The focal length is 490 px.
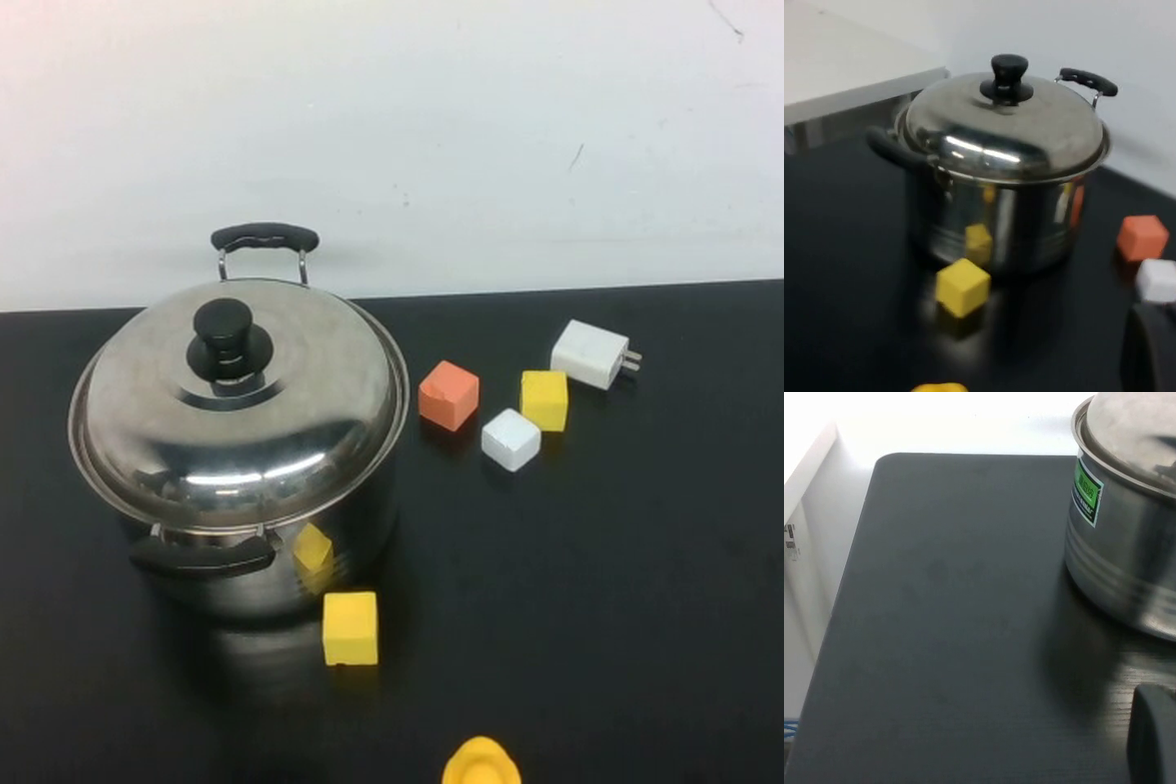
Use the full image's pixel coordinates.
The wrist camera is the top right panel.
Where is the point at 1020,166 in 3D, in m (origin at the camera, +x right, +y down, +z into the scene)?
(0.034, -0.024, 0.412)

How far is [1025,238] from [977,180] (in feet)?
0.26

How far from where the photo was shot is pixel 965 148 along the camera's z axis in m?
0.42

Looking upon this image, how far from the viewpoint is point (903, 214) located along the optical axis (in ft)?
1.78

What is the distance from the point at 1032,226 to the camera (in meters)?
0.44

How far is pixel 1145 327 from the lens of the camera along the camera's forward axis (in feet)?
0.34

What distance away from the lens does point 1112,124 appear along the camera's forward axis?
0.66m

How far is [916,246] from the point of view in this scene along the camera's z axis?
50.0 centimetres

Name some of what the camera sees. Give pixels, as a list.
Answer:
- pot [999,221]

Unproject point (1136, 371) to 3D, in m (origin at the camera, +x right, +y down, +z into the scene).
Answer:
(0.033, 0.038, 0.107)

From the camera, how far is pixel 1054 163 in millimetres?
420

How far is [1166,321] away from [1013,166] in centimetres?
31.2

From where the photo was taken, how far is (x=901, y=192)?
57.1cm
